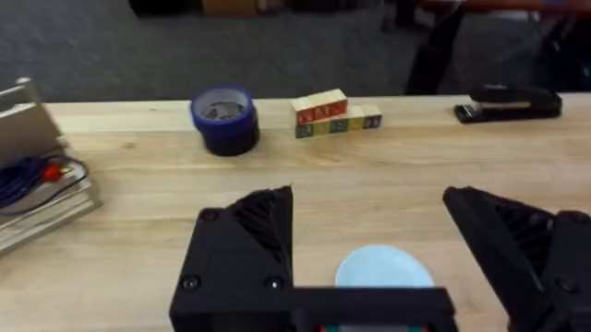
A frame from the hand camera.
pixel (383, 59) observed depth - 94in
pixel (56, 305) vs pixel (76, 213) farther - Pixel (76, 213)
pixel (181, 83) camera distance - 87in
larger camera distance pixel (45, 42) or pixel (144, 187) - Pixel (45, 42)
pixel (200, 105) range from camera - 20in
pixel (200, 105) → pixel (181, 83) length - 73in
